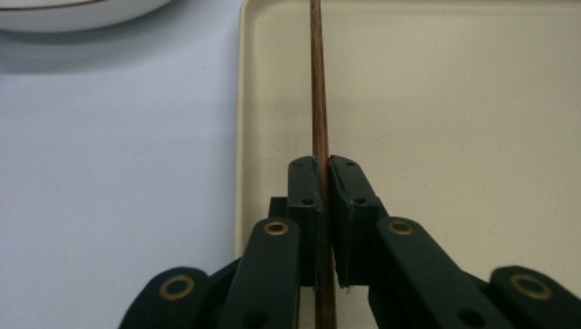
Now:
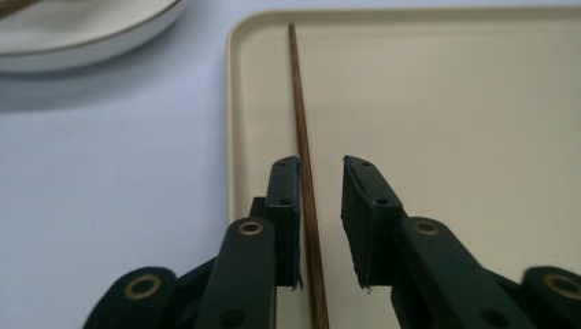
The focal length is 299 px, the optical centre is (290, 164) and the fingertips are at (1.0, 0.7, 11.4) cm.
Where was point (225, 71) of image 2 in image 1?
[238, 46]
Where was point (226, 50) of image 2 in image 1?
[240, 18]
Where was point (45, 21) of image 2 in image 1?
out of view
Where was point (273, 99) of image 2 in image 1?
[288, 87]
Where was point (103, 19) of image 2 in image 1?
out of view
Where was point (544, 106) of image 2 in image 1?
out of view
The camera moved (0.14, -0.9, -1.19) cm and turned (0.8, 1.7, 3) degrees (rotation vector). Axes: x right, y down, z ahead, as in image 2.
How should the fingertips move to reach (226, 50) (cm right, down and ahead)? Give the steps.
Same point in image 1: (240, 18)
Lens distortion: small
Without the rotation = (240, 18) rotated by (-0.8, -1.7, -3) degrees = (224, 25)
Disparity in y = 25 - 50 = -25 px
Pixels from centre = 25 - 164 = -139 px
Depth = (focal length * move down - pixels from centre * move ahead) / disparity = (299 * (-0.9) - (-139) * (-1.19)) / (-25) = (-269.1 - 165.41) / (-25) = -434.51 / (-25) = 17.4 cm
Right of the camera = (x - centre x) * depth / focal length = (226 - 290) * 17.4 / 299 = -3.7 cm
Down from the camera = (y - centre y) * depth / focal length = (50 - 164) * 17.4 / 299 = -6.6 cm
From the fingertips = (right, down, depth) - fingertips = (-3.7, -6.6, 17.4) - (1.0, 0.7, 11.4) = (-4.7, -7.3, 6.0) cm
Between the fingers? no
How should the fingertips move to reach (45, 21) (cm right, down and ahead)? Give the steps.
Same point in image 1: out of view, so can't triangulate
Depth by eye ≈ 19.4 cm
Right of the camera ≈ -16.1 cm
Down from the camera ≈ -9.4 cm
From the fingertips = (right, down, depth) - fingertips = (-16.1, -9.4, 19.4) - (1.0, 0.7, 11.4) = (-17.1, -10.1, 8.0) cm
Between the fingers? no
